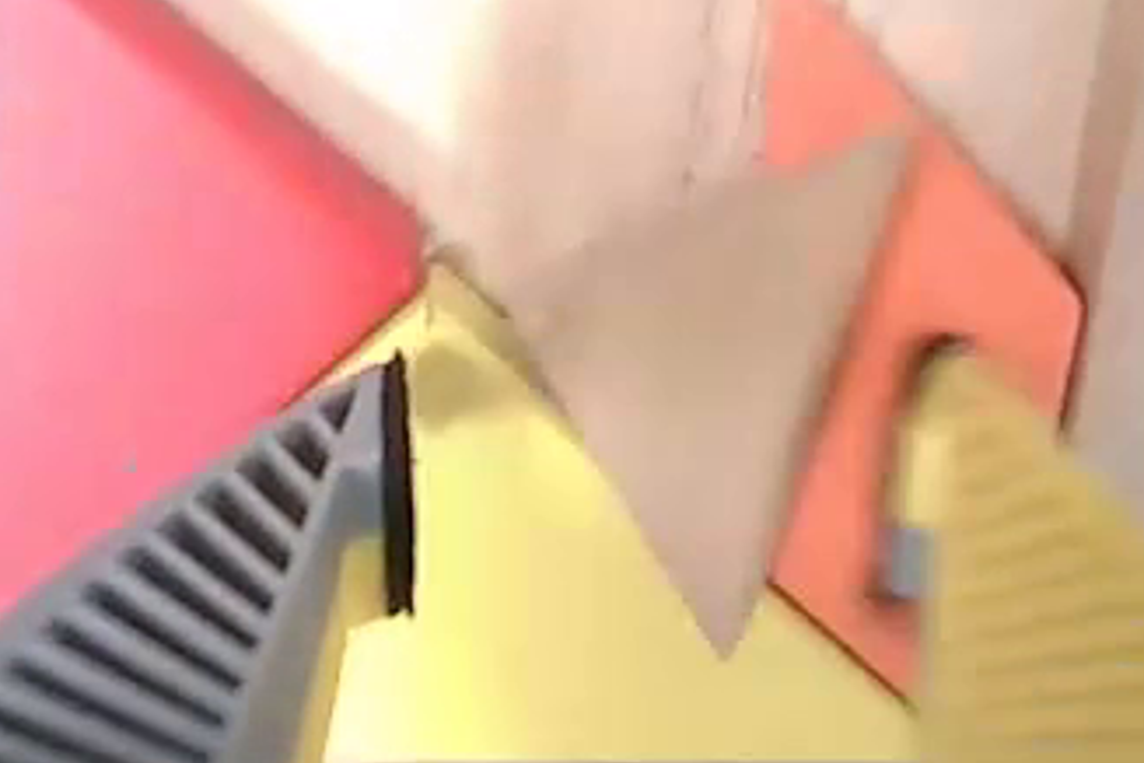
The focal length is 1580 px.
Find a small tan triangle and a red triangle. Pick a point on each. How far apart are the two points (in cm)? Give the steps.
Small tan triangle: at (687, 334), depth ≈ 14.1 cm
Red triangle: at (75, 253), depth ≈ 13.7 cm
Offset across the image ≈ 5.4 cm
Depth offset = 14.1 − 13.7 = 0.4 cm
Total distance = √(offset across the image² + depth offset²) = √(5.4² + 0.4²) = 5.4 cm
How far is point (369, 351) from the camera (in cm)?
14.3
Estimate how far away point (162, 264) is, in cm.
13.8
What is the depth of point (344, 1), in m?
0.135
